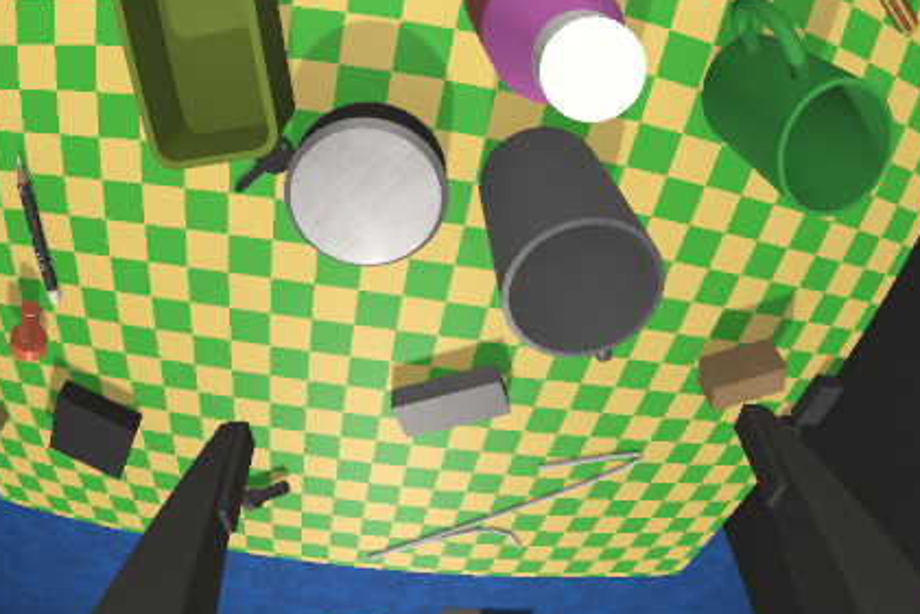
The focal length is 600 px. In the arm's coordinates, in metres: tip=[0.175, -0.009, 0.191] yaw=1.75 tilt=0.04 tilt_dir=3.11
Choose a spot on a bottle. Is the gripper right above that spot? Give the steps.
Bottle: at (569, 51)
Spot straight below the gripper: (450, 89)
Offset right in the picture ≈ 0.024 m
Offset up in the picture ≈ 0.054 m
Picture right, in the arm's axes = (cos(yaw), sin(yaw)) = (cos(1.75), sin(1.75)) = (-0.178, 0.984)
Picture up, in the arm's axes = (-sin(yaw), cos(yaw)) = (-0.984, -0.178)
Move = offset right × picture right + offset up × picture up = 0.024 × (-0.178, 0.984) + 0.054 × (-0.984, -0.178) = (-0.057, 0.014) m
Goal = tip + move = (0.175, -0.009) + (-0.057, 0.014) = (0.118, 0.005) m
Distance to move = √((-0.057)² + 0.014²) = 0.059 m
Lined up (within 0.02 m)? 0.059 ≥ 0.02, so no
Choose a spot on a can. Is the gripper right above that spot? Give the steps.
Can: at (368, 184)
Spot straight below the gripper: (450, 89)
Offset right in the picture ≈ -0.042 m
Offset up in the picture ≈ -0.038 m
Picture right, in the arm's axes = (cos(yaw), sin(yaw)) = (cos(1.75), sin(1.75)) = (-0.178, 0.984)
Picture up, in the arm's axes = (-sin(yaw), cos(yaw)) = (-0.984, -0.178)
Move = offset right × picture right + offset up × picture up = -0.042 × (-0.178, 0.984) + (-0.038) × (-0.984, -0.178) = (0.045, -0.035) m
Goal = tip + move = (0.175, -0.009) + (0.045, -0.035) = (0.220, -0.044) m
Distance to move = √(0.045² + (-0.035)²) = 0.057 m
Lined up (within 0.02 m)? 0.057 ≥ 0.02, so no
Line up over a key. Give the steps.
Key: at (269, 164)
Spot straight below the gripper: (450, 89)
Offset right in the picture ≈ -0.100 m
Offset up in the picture ≈ -0.038 m
Picture right, in the arm's axes = (cos(yaw), sin(yaw)) = (cos(1.75), sin(1.75)) = (-0.178, 0.984)
Picture up, in the arm's axes = (-sin(yaw), cos(yaw)) = (-0.984, -0.178)
Move = offset right × picture right + offset up × picture up = -0.100 × (-0.178, 0.984) + (-0.038) × (-0.984, -0.178) = (0.055, -0.092) m
Goal = tip + move = (0.175, -0.009) + (0.055, -0.092) = (0.230, -0.101) m
Distance to move = √(0.055² + (-0.092)²) = 0.107 m
Lined up already (within 0.02 m)? 0.107 ≥ 0.02, so no
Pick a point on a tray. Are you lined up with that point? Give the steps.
Tray: at (206, 53)
Spot straight below the gripper: (450, 89)
Offset right in the picture ≈ -0.127 m
Offset up in the picture ≈ 0.029 m
Picture right, in the arm's axes = (cos(yaw), sin(yaw)) = (cos(1.75), sin(1.75)) = (-0.178, 0.984)
Picture up, in the arm's axes = (-sin(yaw), cos(yaw)) = (-0.984, -0.178)
Move = offset right × picture right + offset up × picture up = -0.127 × (-0.178, 0.984) + 0.029 × (-0.984, -0.178) = (-0.006, -0.130) m
Goal = tip + move = (0.175, -0.009) + (-0.006, -0.130) = (0.169, -0.139) m
Distance to move = √((-0.006)² + (-0.130)²) = 0.130 m
Lined up (within 0.02 m)? 0.130 ≥ 0.02, so no
